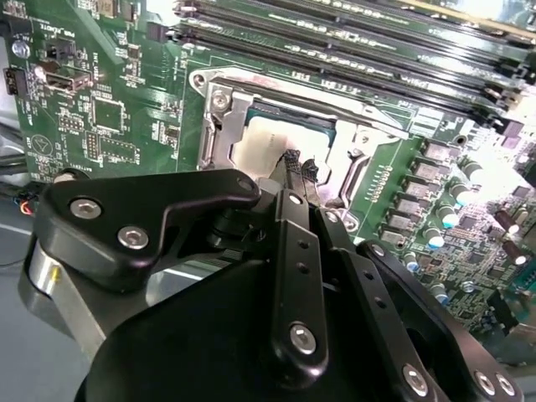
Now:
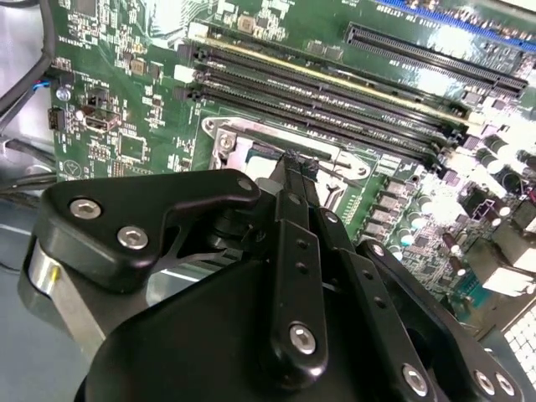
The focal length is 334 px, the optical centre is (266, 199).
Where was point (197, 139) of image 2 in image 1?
[185, 100]
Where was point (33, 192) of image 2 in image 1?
[3, 177]
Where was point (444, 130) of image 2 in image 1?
[504, 68]
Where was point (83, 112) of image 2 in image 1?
[43, 68]
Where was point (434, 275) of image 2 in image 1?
[482, 266]
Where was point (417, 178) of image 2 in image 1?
[464, 140]
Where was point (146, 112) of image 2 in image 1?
[121, 68]
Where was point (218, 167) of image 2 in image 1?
[211, 135]
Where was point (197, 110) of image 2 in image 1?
[183, 61]
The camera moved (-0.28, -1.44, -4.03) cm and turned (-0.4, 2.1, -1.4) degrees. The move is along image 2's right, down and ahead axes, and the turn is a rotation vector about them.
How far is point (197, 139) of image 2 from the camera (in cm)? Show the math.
In image 1: (185, 100)
Lens distortion: small
With the camera's turn undone = (185, 100) rotated by (0.4, -2.1, 1.4) degrees = (174, 94)
Shift in y = 94 - 139 = -45 px
Pixels from centre = 94 - 199 = -105 px
Depth = (focal length * move down - pixels from centre * move ahead) / shift = (334 * (-1.44) - (-105) * (-4.03)) / (-45) = (-480.96 - 423.15) / (-45) = -904.11 / (-45) = 20.1 cm
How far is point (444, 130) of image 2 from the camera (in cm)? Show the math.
In image 1: (504, 68)
Lens distortion: small
With the camera's turn undone = (504, 68) rotated by (0.4, -2.1, 1.4) degrees = (490, 74)
Shift in y = 74 - 130 = -56 px
Pixels from centre = 74 - 199 = -125 px
Depth = (focal length * move down - pixels from centre * move ahead) / shift = (334 * (-1.44) - (-125) * (-4.03)) / (-56) = (-480.96 - 503.75) / (-56) = -984.71 / (-56) = 17.6 cm
